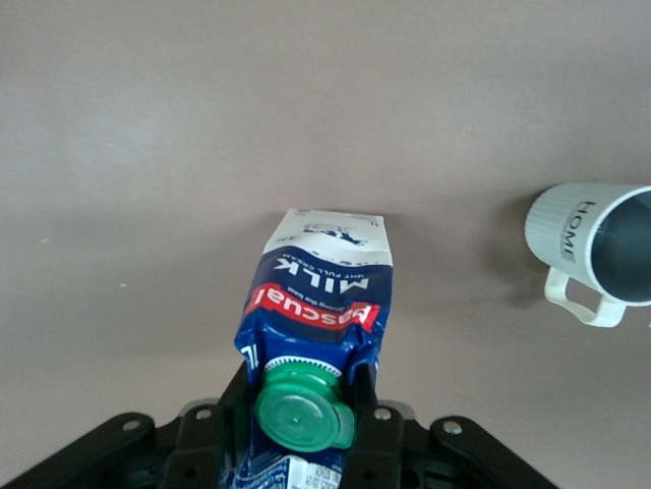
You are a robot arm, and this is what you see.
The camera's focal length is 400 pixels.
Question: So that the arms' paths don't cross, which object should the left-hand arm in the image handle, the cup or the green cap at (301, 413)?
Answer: the green cap

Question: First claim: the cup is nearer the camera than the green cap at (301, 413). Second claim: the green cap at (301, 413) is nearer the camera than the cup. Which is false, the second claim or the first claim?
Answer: the first claim

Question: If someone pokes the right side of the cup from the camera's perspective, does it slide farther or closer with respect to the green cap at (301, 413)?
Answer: closer

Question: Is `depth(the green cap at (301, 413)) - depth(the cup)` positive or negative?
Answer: negative

